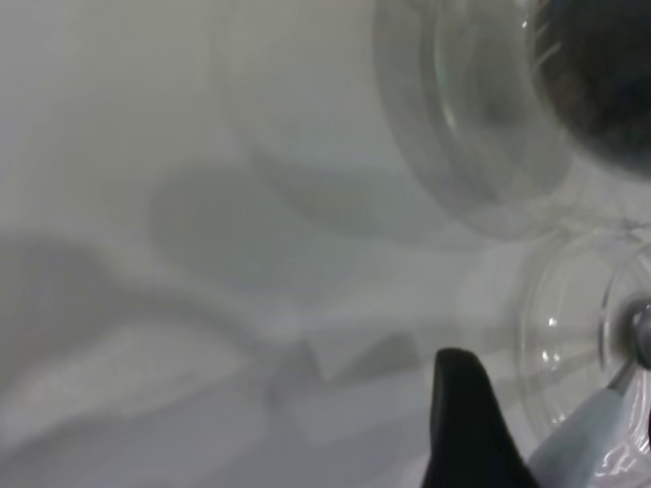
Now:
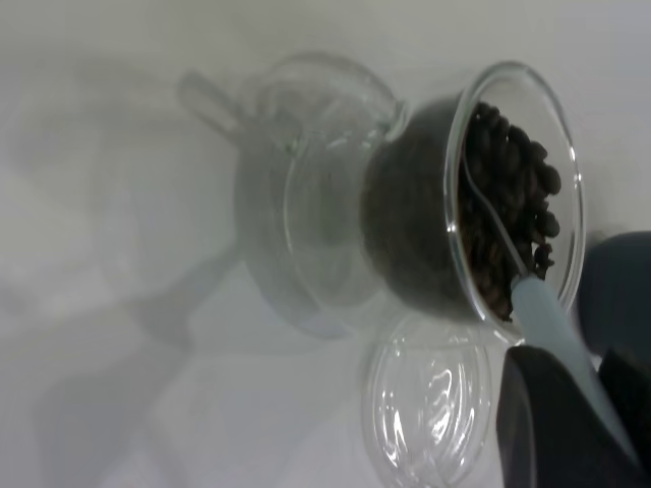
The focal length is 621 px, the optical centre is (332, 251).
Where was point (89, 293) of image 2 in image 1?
[214, 138]
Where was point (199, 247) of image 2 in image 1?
[336, 103]
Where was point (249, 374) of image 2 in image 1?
[404, 260]
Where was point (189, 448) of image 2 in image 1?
[339, 338]
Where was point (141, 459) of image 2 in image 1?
[285, 340]
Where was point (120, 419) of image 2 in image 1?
[257, 290]
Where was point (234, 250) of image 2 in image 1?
[376, 112]
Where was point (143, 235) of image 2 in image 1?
[272, 81]
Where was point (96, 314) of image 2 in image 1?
[223, 164]
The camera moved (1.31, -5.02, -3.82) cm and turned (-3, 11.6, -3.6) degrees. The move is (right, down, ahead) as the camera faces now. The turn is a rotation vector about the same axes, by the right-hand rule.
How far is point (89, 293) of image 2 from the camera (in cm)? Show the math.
In image 1: (214, 138)
Lens distortion: small
Without the rotation = (214, 138) rotated by (3, -11.6, 3.6) degrees = (84, 84)
Disparity in y = 84 − 293 = -209 px
Pixels from centre = 84 − 251 = -167 px
Depth = (focal length × move down − pixels from centre × move ahead) ÷ disparity = (621 × (-5.02) − (-167) × (-3.82)) ÷ (-209) = (-3117.42 − 637.94) ÷ (-209) = -3755.36 ÷ (-209) = 18.0 cm
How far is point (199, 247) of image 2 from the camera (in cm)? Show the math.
In image 1: (336, 103)
Lens distortion: small
Without the rotation = (336, 103) rotated by (3, -11.6, 3.6) degrees = (219, 62)
Disparity in y = 62 − 247 = -185 px
Pixels from centre = 62 − 251 = -189 px
Depth = (focal length × move down − pixels from centre × move ahead) ÷ disparity = (621 × (-5.02) − (-189) × (-3.82)) ÷ (-185) = (-3117.42 − 721.98) ÷ (-185) = -3839.4 ÷ (-185) = 20.8 cm
